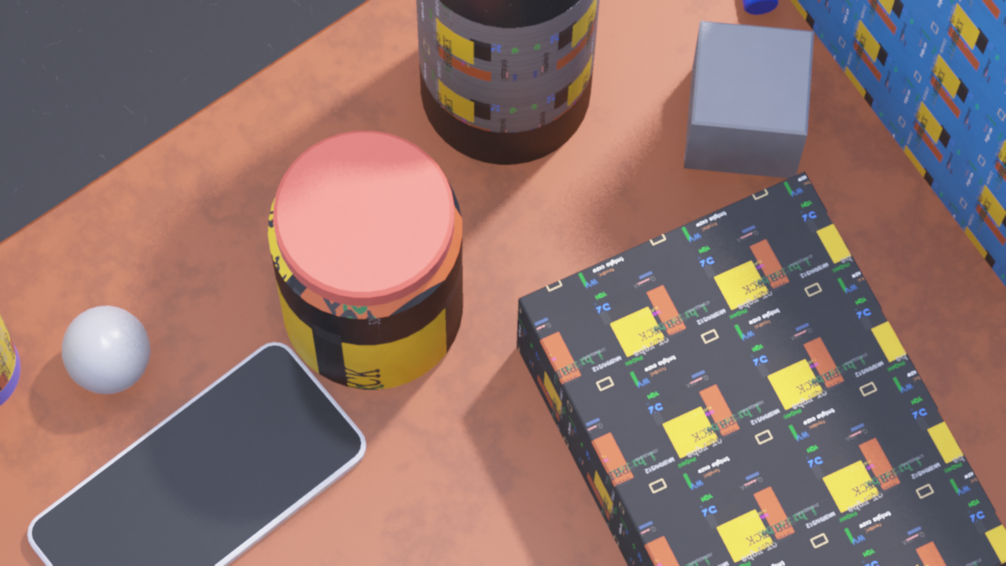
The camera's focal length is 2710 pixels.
(1) Guess how far the cube at (x=749, y=99) is from the lens.
Solution: About 133 centimeters.
(2) Guess how far the phone at (x=208, y=473) is from the lens.
Solution: About 131 centimeters.
(3) Guess how far the ball at (x=105, y=350) is from the lens.
Solution: About 130 centimeters.
(4) Guess how far the spot at (x=796, y=225) is from the lens.
Solution: About 129 centimeters.
